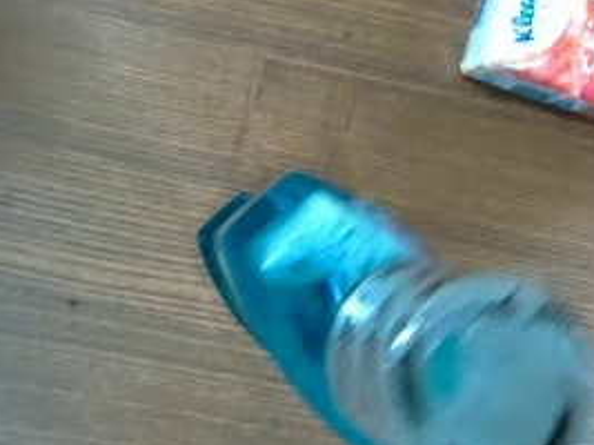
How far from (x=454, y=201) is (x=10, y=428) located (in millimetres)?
185

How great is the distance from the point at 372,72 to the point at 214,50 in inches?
2.43

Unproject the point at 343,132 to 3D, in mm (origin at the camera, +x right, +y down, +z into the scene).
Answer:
(18, -35, 277)

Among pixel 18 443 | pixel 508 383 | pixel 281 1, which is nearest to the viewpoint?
pixel 508 383

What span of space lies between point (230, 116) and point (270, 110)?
15 millimetres

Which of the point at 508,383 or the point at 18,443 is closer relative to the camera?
the point at 508,383

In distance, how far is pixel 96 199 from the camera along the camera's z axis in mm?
259

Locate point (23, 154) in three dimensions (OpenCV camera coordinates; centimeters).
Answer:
(-9.8, -2.4, 25.4)

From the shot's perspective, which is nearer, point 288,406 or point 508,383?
point 508,383

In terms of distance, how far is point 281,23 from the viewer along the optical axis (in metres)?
0.273

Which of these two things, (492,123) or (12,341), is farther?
(492,123)

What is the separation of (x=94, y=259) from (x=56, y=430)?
0.203ft

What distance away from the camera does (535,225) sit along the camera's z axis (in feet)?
0.956

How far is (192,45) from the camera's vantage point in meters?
0.267

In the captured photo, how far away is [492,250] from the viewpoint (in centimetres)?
28.8

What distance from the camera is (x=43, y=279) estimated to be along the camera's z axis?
0.836 feet

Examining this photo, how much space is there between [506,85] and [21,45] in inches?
7.15

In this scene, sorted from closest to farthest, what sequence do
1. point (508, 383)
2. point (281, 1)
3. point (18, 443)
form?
point (508, 383) < point (18, 443) < point (281, 1)

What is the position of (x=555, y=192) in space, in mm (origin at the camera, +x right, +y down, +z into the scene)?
(103, -12, 293)

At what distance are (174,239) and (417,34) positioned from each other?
12.4 cm

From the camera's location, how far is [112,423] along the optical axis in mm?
259

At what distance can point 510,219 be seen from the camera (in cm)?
28.9

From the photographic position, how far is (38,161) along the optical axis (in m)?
0.255
